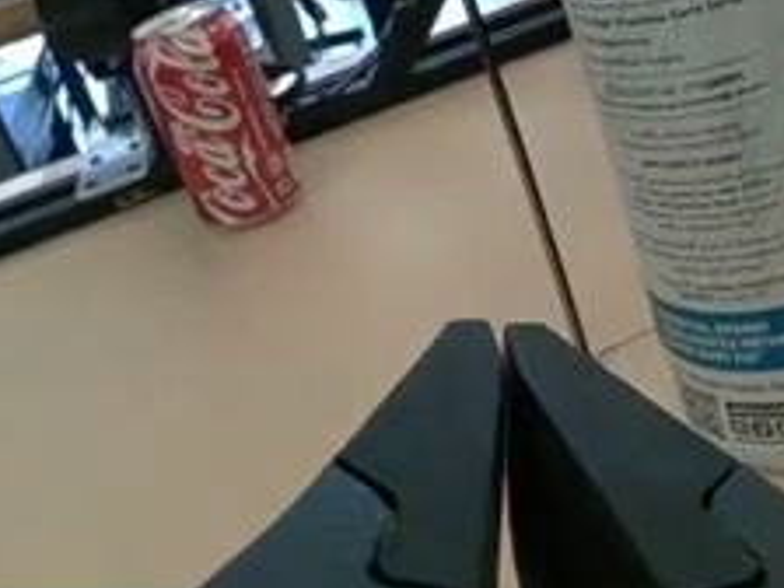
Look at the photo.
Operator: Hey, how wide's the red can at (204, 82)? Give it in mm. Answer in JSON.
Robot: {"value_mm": 66}
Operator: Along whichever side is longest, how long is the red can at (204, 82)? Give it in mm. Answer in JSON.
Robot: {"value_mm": 133}
